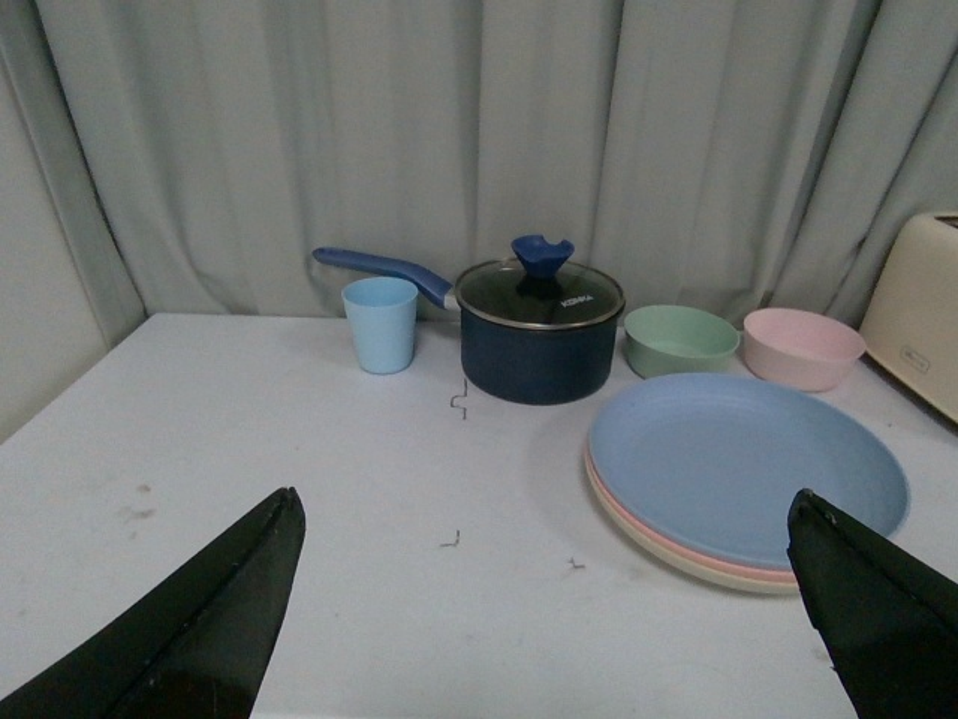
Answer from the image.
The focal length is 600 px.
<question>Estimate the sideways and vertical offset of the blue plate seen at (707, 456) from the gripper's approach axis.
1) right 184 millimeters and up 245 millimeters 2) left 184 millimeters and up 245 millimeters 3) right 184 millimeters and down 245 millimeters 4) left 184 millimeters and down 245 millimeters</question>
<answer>3</answer>
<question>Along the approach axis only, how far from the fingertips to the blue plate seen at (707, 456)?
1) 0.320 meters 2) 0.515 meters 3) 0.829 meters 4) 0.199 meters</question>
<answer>1</answer>
